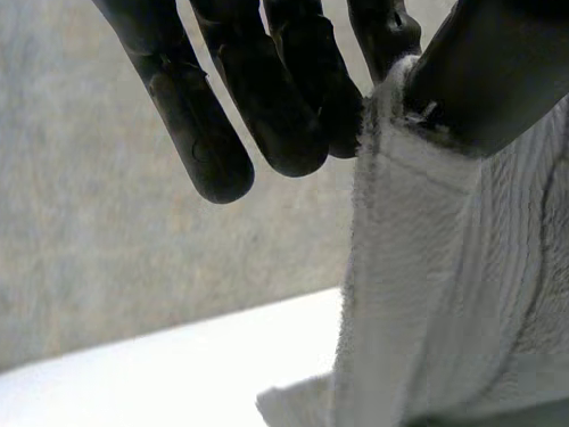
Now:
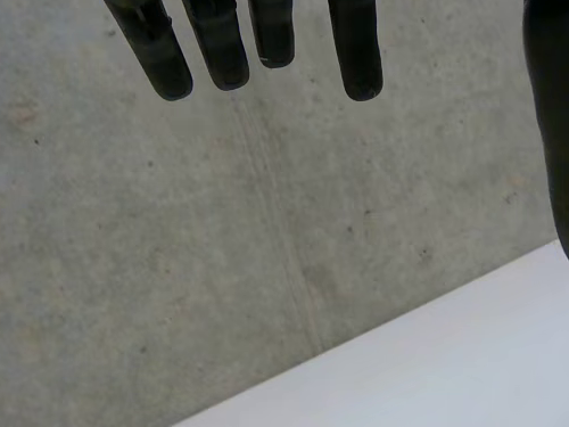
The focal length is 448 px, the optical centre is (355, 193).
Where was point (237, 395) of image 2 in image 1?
[319, 292]
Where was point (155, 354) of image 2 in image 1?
[262, 245]
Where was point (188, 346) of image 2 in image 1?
[287, 244]
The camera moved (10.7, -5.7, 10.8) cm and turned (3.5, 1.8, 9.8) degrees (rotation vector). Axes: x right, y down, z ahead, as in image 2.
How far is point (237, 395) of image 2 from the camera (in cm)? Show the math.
Match in image 1: (319, 292)
Lens distortion: small
With the camera's turn undone = (319, 292) rotated by (-3.5, -1.8, -9.8) degrees = (324, 327)
Shift in x = 324 - 237 = 87 px
Pixels from centre = 324 - 355 = -31 px
Depth = (focal length * move right - pixels from centre * move ahead) / shift = (448 * 10.7 - (-31) * 10.8) / 87 = (4793.6 - (-334.8)) / 87 = 5128.4 / 87 = 58.9 cm
